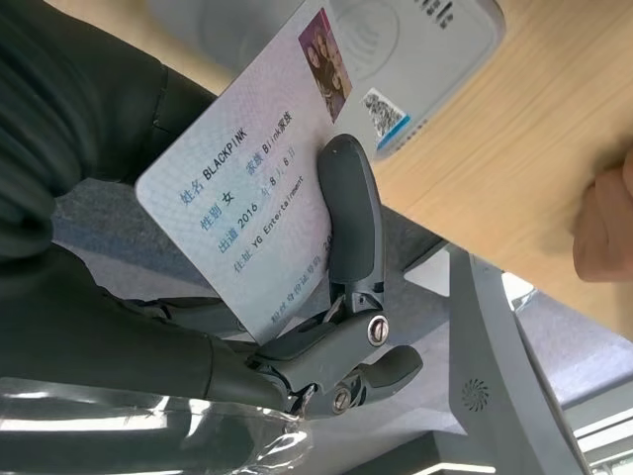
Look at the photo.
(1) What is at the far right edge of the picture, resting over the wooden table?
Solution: A person's hand
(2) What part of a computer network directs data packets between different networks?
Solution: A router
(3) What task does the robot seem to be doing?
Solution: Holding a card near a card reader
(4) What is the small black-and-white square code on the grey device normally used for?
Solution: Scanning to open a link or information
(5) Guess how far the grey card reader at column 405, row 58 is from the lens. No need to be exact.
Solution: 180 mm.
